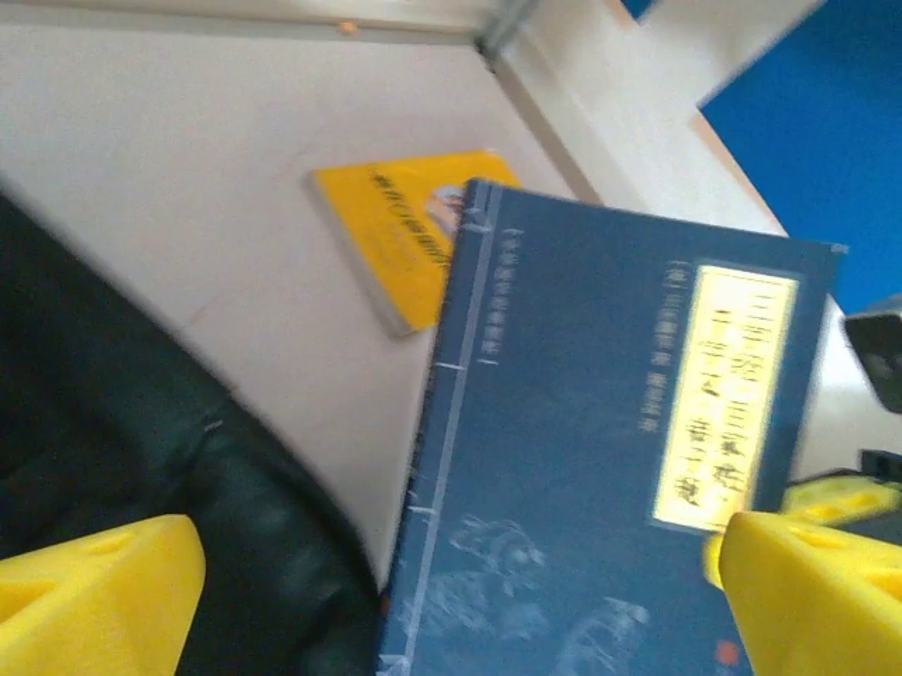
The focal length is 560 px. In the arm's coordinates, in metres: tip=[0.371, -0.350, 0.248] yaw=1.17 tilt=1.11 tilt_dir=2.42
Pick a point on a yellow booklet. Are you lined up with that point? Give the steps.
Yellow booklet: pixel (396, 207)
Going straight down, the gripper lands at: (219, 629)
Gap right in the image ≈ 0.074 m
Gap up in the image ≈ 0.297 m
Image right, in the arm's axes = (cos(yaw), sin(yaw)) = (cos(1.17), sin(1.17)) = (0.390, 0.921)
Image up, in the arm's axes = (-sin(yaw), cos(yaw)) = (-0.921, 0.390)
Move = gap right * image right + gap up * image up = 0.074 * (0.390, 0.921) + 0.297 * (-0.921, 0.390) = (-0.245, 0.184) m
New position = tip + move = (0.371, -0.350) + (-0.245, 0.184) = (0.126, -0.166) m
Distance to move = sqrt((-0.245)^2 + 0.184^2) = 0.306 m
Lined up (within 0.02 m)? 0.306 >= 0.02, so no
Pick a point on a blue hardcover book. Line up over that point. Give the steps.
Blue hardcover book: pixel (625, 355)
Going straight down, the gripper lands at: (219, 629)
Gap right in the image ≈ 0.083 m
Gap up in the image ≈ 0.076 m
Image right, in the arm's axes = (cos(yaw), sin(yaw)) = (cos(1.17), sin(1.17)) = (0.390, 0.921)
Image up, in the arm's axes = (-sin(yaw), cos(yaw)) = (-0.921, 0.390)
Move = gap right * image right + gap up * image up = 0.083 * (0.390, 0.921) + 0.076 * (-0.921, 0.390) = (-0.038, 0.106) m
New position = tip + move = (0.371, -0.350) + (-0.038, 0.106) = (0.333, -0.244) m
Distance to move = sqrt((-0.038)^2 + 0.106^2) = 0.113 m
Lined up before the move (within 0.02 m)? 0.113 >= 0.02, so no
